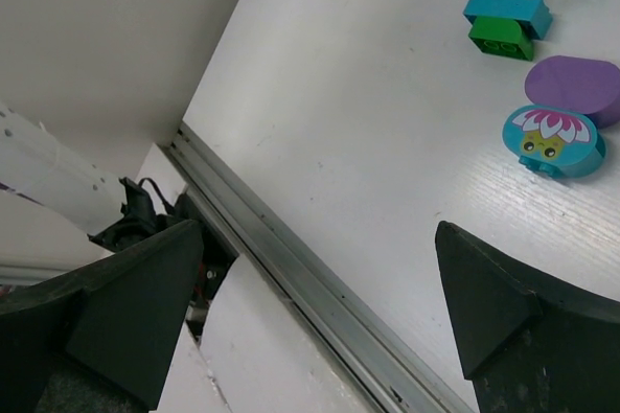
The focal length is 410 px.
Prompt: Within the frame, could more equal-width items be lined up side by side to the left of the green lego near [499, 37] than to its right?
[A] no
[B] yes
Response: [B] yes

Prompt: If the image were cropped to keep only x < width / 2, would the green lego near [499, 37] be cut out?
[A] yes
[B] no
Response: [A] yes

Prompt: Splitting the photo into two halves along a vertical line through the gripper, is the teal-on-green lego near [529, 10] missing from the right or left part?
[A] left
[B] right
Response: [A] left

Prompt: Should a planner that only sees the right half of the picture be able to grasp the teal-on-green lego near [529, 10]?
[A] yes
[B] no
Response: [A] yes

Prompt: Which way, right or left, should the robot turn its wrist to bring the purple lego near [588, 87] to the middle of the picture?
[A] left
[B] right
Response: [B] right

